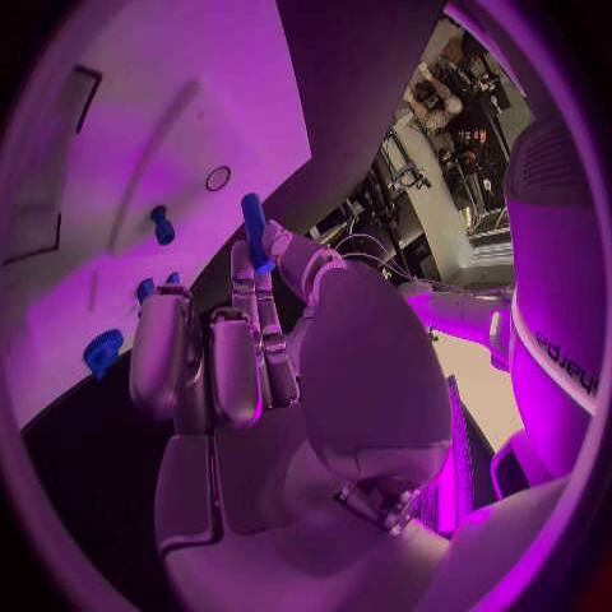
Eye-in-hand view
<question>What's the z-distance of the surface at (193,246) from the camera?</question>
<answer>16.7 cm.</answer>
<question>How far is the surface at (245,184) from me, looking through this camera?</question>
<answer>15.1 cm.</answer>
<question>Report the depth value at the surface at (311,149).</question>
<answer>17.7 cm.</answer>
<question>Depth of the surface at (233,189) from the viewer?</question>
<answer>14.4 cm.</answer>
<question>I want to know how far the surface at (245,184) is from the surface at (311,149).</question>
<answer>9.2 cm.</answer>
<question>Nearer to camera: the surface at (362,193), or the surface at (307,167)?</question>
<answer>The surface at (307,167).</answer>
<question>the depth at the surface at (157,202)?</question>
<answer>8.3 cm.</answer>
